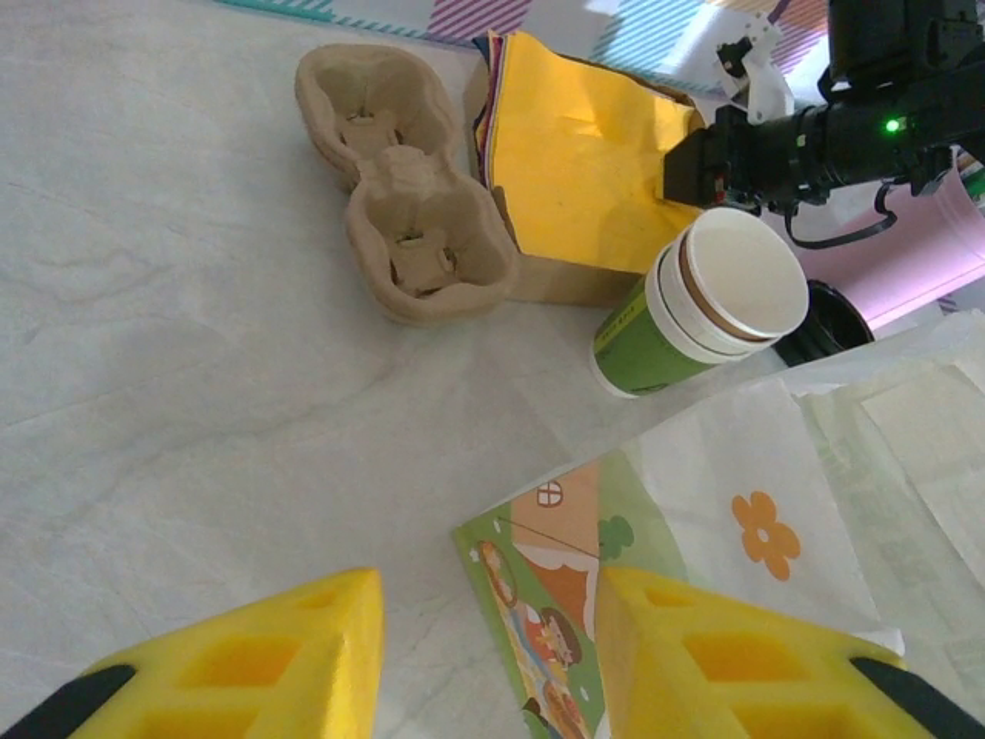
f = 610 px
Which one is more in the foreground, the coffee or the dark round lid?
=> the coffee
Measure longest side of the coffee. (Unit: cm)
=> roughly 15.2 centimetres
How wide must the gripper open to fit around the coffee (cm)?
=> roughly 7.8 centimetres
